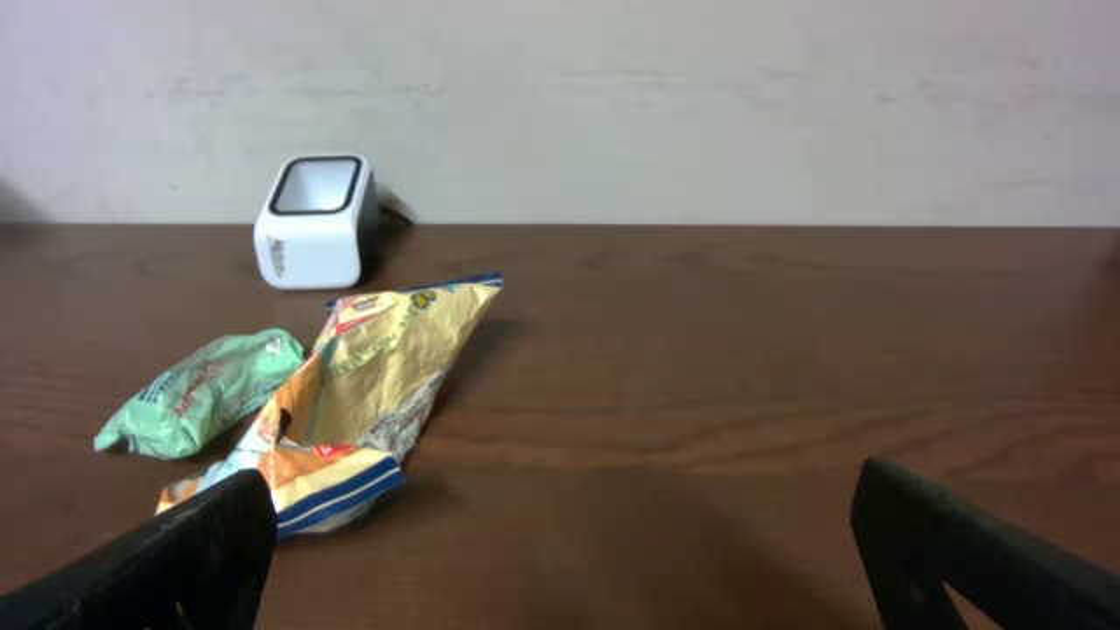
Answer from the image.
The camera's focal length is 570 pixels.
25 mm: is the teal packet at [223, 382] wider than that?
yes
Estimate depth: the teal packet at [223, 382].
34.1 cm
